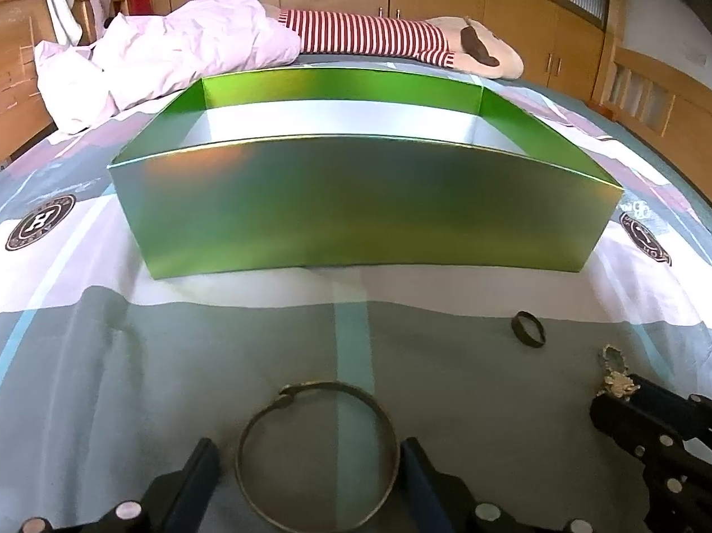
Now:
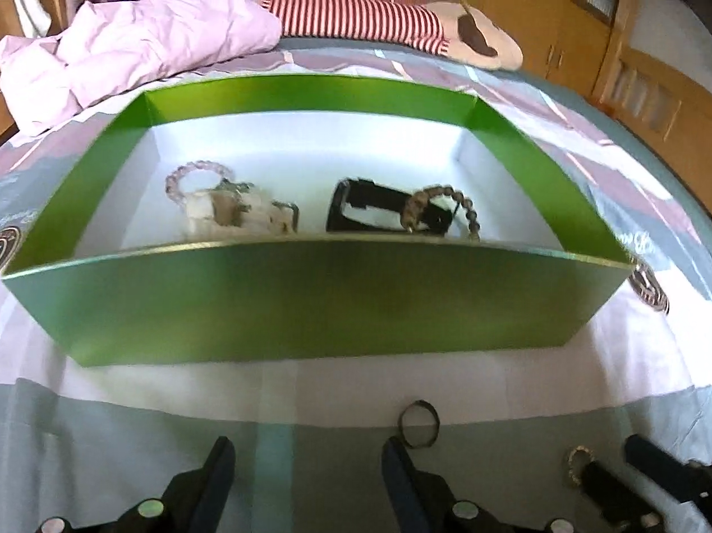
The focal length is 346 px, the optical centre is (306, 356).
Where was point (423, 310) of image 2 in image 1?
[462, 214]
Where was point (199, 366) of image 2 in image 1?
[268, 272]
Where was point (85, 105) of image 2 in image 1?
[122, 108]
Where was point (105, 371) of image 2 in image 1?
[177, 281]
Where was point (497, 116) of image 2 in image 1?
[503, 100]
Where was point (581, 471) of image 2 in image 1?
[617, 368]
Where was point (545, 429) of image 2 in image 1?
[575, 330]
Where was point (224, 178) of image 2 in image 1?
hidden
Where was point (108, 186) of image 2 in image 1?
[178, 144]
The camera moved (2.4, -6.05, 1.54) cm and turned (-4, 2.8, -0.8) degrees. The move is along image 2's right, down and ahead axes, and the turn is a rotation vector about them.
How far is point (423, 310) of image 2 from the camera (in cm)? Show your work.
Same point in image 1: (462, 214)
Lens distortion: too large to triangulate
Estimated depth ≈ 12.8 cm
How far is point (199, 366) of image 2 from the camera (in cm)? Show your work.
Same point in image 1: (268, 272)
Lens distortion: small
With the camera's turn undone = (268, 272) rotated by (4, -2.8, 0.8) degrees = (251, 245)
Parallax in y = 245 - 366 = -121 px
Pixels from centre = 245 - 356 = -111 px
Depth = (focal length · move down - pixels from centre · move ahead) / parallax = (346 · (-6.05) - (-111) · 1.54) / (-121) = (-2093.3 - (-170.94)) / (-121) = -1922.36 / (-121) = 15.9 cm
